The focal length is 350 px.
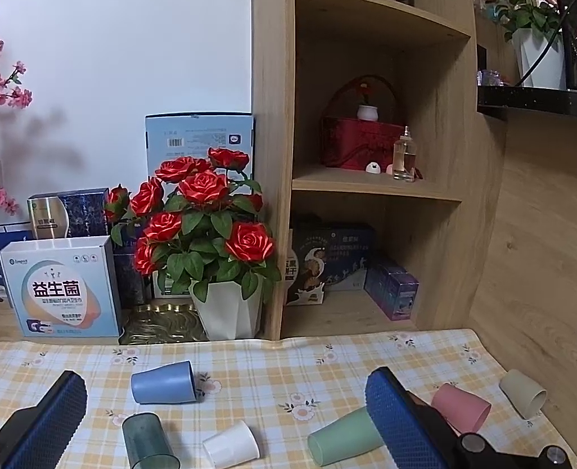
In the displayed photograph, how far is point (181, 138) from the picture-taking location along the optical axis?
82.7 centimetres

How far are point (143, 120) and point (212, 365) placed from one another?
675 mm

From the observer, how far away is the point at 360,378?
0.650 metres

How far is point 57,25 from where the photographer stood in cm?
70.0

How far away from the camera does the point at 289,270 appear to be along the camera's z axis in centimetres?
91.8

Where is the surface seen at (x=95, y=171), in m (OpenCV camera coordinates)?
(-0.540, -0.195, 0.870)

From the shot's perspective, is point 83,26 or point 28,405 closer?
point 28,405

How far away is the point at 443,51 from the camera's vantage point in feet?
2.345

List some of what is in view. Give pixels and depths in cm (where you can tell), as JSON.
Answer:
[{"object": "small white cup", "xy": [232, 445], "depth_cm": 40.9}, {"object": "blue cup", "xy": [163, 383], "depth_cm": 50.6}, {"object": "dark see-through cup", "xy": [150, 448]}]

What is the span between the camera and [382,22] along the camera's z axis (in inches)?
25.90

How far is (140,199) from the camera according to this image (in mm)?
573

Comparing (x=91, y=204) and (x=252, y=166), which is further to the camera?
(x=252, y=166)

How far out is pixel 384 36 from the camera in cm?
76.1

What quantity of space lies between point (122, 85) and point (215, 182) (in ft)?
1.816

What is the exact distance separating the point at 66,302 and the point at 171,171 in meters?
0.412

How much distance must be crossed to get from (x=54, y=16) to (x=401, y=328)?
1.332 m

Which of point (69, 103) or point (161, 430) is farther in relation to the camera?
point (69, 103)

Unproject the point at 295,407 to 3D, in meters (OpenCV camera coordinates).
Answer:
(0.022, 0.303, 0.561)
